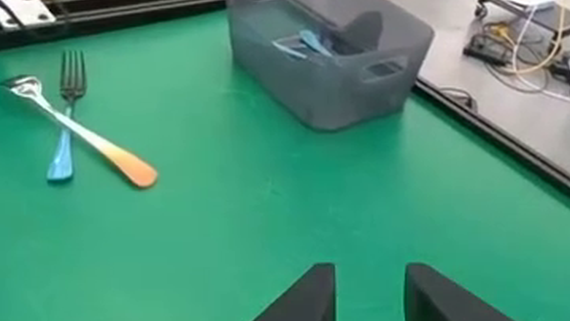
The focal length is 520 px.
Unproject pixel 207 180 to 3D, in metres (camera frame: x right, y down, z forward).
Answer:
(-0.062, 0.017, 0.425)

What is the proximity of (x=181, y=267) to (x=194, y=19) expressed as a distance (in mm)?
393

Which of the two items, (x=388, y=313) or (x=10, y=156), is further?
(x=10, y=156)

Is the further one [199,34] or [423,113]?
[199,34]

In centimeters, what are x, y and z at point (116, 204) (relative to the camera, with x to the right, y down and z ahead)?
(-12.5, 3.3, 39.3)

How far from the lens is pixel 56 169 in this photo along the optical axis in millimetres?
413

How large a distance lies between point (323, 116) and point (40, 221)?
0.250m

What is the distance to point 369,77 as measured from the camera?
471mm

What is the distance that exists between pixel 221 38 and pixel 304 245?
334mm

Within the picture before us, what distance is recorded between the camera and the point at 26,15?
56.8 cm

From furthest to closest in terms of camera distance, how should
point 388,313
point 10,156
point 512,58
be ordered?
point 512,58 → point 10,156 → point 388,313

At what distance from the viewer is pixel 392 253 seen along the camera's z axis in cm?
38.0

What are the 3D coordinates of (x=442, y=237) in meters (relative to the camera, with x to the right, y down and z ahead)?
(0.125, 0.061, 0.396)

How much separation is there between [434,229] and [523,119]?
209.7cm

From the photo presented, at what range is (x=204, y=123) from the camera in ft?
1.605

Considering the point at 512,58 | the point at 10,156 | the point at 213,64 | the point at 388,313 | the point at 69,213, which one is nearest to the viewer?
the point at 388,313

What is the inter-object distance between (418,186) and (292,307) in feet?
1.251

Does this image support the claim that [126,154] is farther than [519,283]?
Yes

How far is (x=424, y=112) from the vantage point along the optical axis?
54.0 cm

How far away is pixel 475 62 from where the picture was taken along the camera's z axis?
2681mm

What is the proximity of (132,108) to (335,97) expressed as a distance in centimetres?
18.9

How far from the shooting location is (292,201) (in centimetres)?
41.6

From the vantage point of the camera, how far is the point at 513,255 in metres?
0.387
